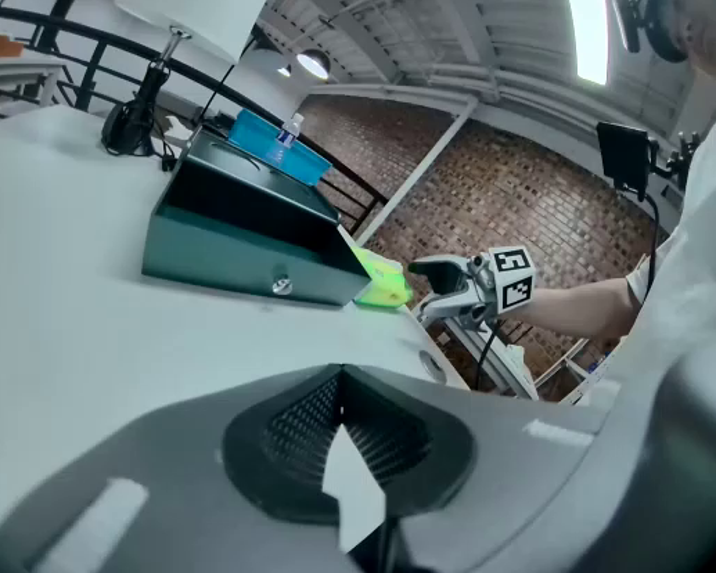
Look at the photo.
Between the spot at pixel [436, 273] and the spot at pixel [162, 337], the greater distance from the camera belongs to the spot at pixel [436, 273].
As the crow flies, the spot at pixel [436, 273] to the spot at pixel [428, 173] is 2115mm.
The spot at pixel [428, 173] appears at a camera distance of 2027mm.
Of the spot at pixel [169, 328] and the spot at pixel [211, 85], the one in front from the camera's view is the spot at pixel [169, 328].
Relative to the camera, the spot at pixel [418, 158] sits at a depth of 2109mm.
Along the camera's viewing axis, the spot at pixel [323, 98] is 3355mm out.
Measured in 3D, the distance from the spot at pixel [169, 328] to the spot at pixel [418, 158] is 2633mm.
